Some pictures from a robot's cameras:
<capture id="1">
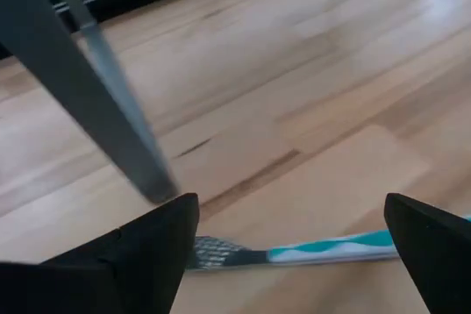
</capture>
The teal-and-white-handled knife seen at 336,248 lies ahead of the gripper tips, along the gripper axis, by 1.0 cm.
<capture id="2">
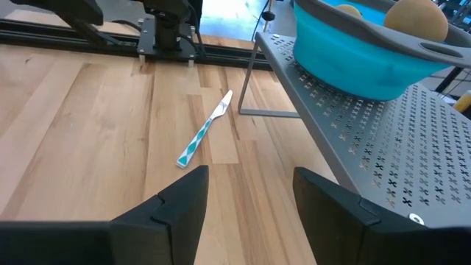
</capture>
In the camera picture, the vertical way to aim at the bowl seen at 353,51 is up.
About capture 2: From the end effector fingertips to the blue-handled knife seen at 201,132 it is 29.0 cm.
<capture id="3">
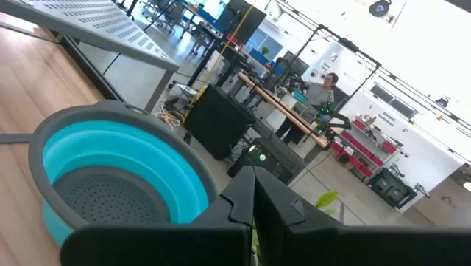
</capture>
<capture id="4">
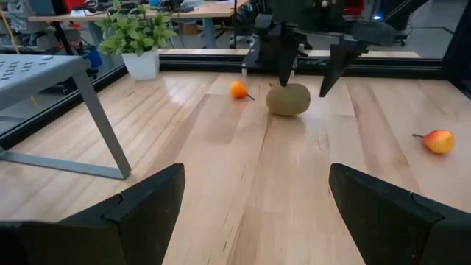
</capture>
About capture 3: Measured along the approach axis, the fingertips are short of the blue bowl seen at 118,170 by 18.1 cm.
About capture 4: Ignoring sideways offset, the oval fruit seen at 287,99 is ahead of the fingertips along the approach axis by 27.3 cm.
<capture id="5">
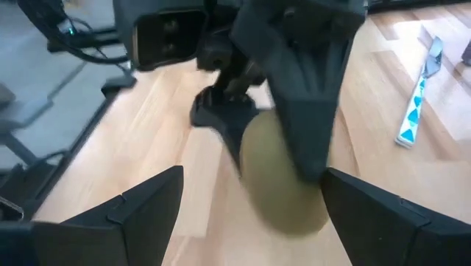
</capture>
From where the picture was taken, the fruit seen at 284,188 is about 10.8 cm away.
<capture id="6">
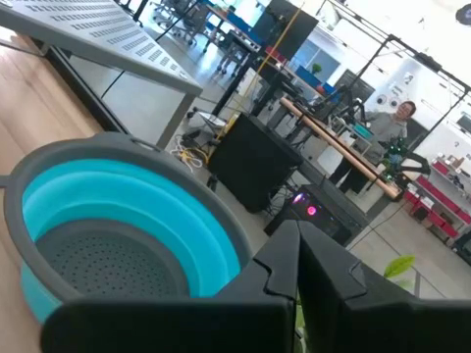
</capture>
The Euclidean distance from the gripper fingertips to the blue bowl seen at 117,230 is 26.0 cm.
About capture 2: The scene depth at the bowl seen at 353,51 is 21.1 cm.
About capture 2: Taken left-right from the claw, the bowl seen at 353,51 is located 9.6 cm to the right.
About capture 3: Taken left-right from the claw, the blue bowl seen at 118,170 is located 16.4 cm to the left.
